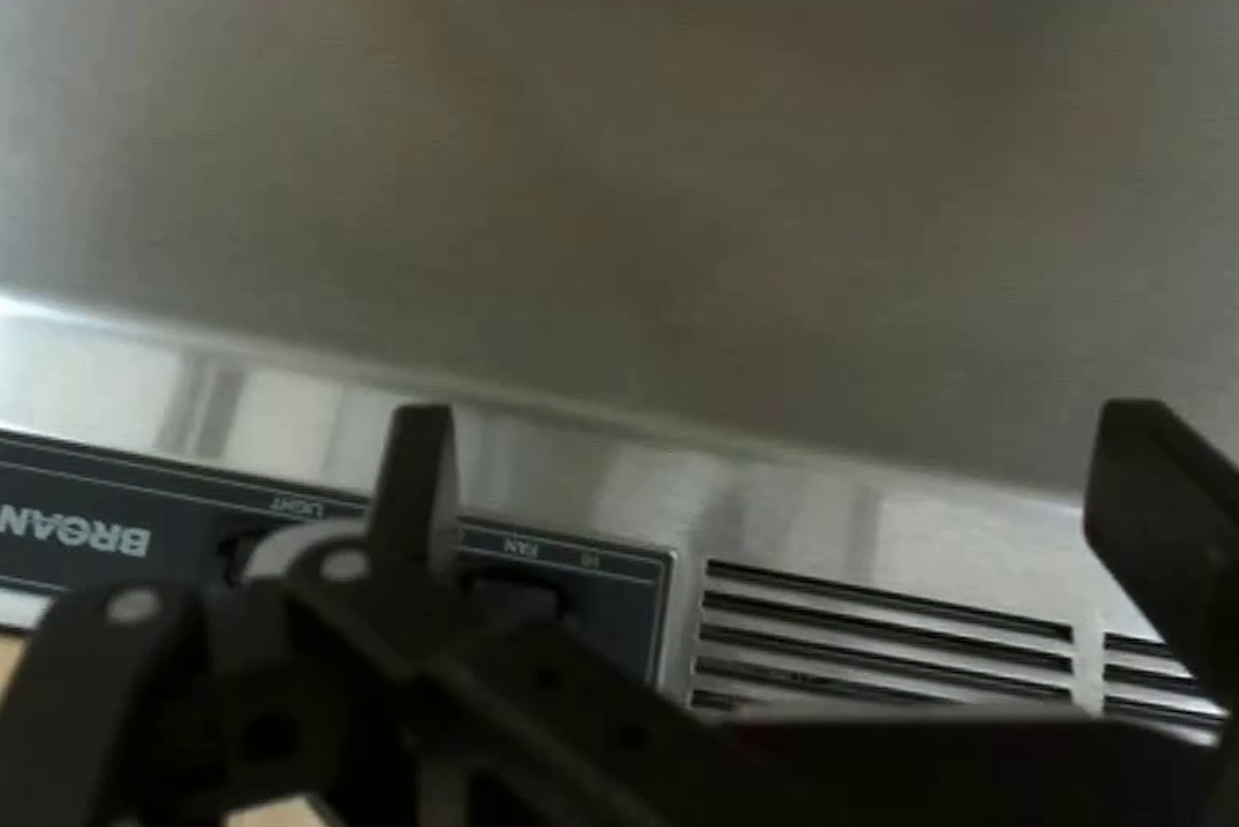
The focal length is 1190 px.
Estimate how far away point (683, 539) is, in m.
0.248
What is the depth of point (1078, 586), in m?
0.257
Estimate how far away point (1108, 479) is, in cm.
15.7
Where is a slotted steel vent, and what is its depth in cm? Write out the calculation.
Location: (806, 636)
Endpoints: (699, 634), (1074, 674)
Size in the image = √((1074 − 699)² + (674 − 634)²) = 377 px
Physical size ≈ 8.2 cm
Depth = focal length × physical size ÷ size in the image = 1190 × 8.2 ÷ 377 = 25.9 cm
